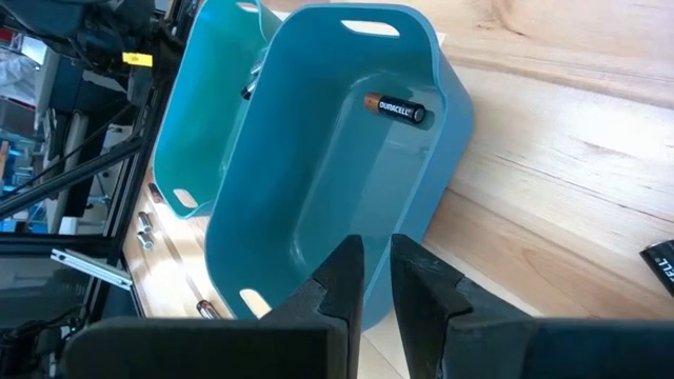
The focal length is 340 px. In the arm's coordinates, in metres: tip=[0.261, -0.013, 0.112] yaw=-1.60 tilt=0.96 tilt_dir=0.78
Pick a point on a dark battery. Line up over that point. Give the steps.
Dark battery: at (658, 253)
Going straight down, the gripper lands at: (511, 262)
Offset right in the image: about 0.061 m
Offset up in the image: about 0.002 m
Image right, in the arm's axes = (cos(yaw), sin(yaw)) = (cos(-1.60), sin(-1.60)) = (-0.029, -1.000)
Image up, in the arm's axes = (-sin(yaw), cos(yaw)) = (1.000, -0.029)
Move = offset right * image right + offset up * image up = 0.061 * (-0.029, -1.000) + 0.002 * (1.000, -0.029) = (0.000, -0.061) m
New position = tip + move = (0.261, -0.013) + (0.000, -0.061) = (0.261, -0.074) m
Distance to move = sqrt(0.000^2 + (-0.061)^2) = 0.061 m
Lined up to begin with (within 0.02 m)? 0.061 >= 0.02, so no
